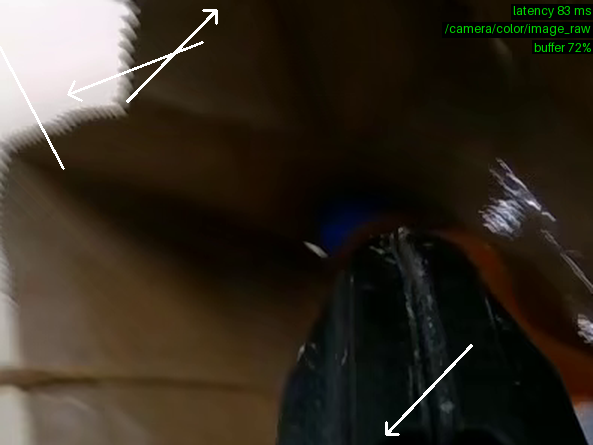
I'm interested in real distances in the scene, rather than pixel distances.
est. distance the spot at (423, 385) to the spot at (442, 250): 24 mm
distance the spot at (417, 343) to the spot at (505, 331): 11 mm
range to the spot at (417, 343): 65 mm
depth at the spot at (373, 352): 64 mm
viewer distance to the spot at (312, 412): 64 mm
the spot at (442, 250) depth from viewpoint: 80 mm
